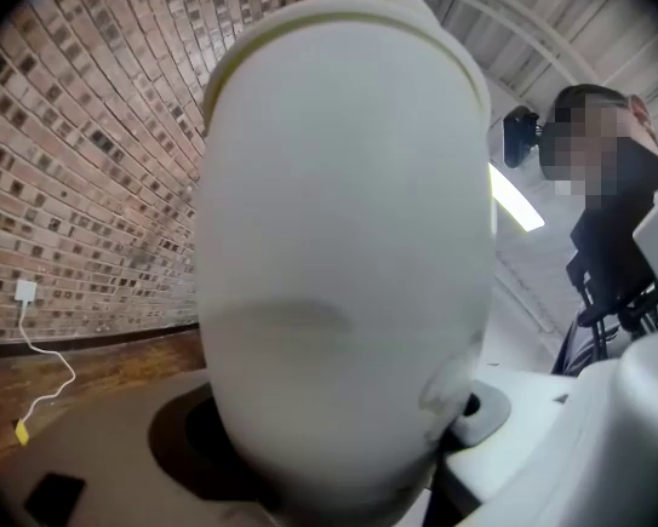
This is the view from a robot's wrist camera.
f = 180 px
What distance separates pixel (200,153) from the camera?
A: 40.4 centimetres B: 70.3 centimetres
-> B: 70.3 centimetres
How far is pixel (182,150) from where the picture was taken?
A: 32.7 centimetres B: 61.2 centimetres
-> B: 61.2 centimetres
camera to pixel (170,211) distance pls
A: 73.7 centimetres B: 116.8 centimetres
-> A: 73.7 centimetres
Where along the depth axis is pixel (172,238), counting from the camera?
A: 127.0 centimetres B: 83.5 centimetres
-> B: 83.5 centimetres
